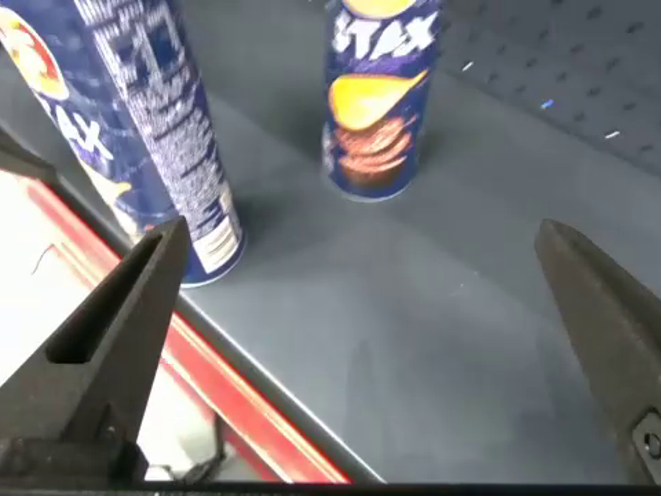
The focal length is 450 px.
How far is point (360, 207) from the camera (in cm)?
31.0
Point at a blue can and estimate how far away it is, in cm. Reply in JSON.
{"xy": [102, 57], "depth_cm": 13.9}
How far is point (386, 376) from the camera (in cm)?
24.5
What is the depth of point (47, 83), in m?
0.147
